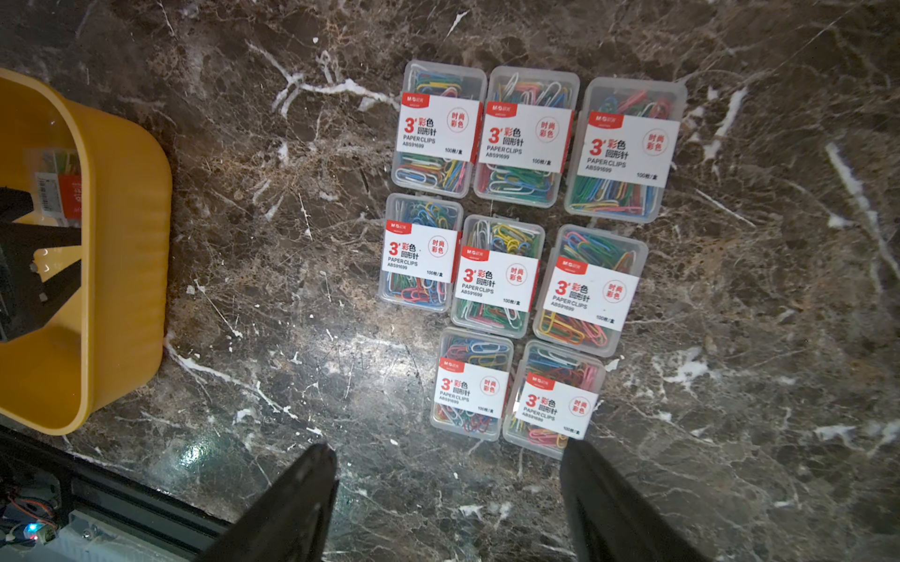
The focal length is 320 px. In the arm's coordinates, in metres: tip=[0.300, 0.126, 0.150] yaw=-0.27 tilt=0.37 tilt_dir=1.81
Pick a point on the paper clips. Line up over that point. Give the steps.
Paper clips: at (501, 272)
Where the gripper would land: (483, 332)
Offset right in the picture ≈ 0.012 m
Offset up in the picture ≈ 0.040 m
Picture right, in the arm's axes = (cos(yaw), sin(yaw)) = (cos(-0.27), sin(-0.27)) = (0.964, -0.267)
Picture up, in the arm's axes = (-sin(yaw), cos(yaw)) = (0.267, 0.964)
Move = offset right × picture right + offset up × picture up = 0.012 × (0.964, -0.267) + 0.040 × (0.267, 0.964) = (0.022, 0.035) m
Goal = tip + move = (0.300, 0.126) + (0.022, 0.035) = (0.322, 0.161) m
Distance to move = √(0.022² + 0.035²) = 0.041 m
Lined up already (within 0.02 m)? 0.041 ≥ 0.02, so no
